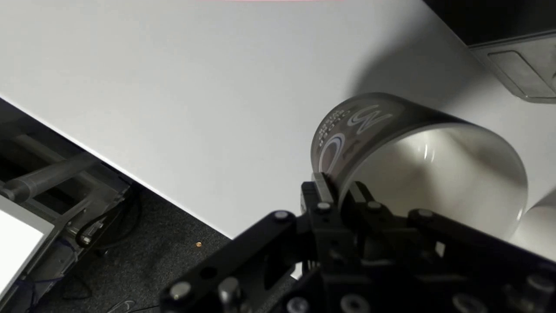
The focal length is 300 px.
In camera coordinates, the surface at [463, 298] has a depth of 7 centimetres.
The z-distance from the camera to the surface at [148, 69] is 24 centimetres.
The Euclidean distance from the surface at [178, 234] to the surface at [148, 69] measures 110 centimetres.
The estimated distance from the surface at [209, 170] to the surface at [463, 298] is 22 centimetres.
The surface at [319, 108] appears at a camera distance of 27 centimetres.
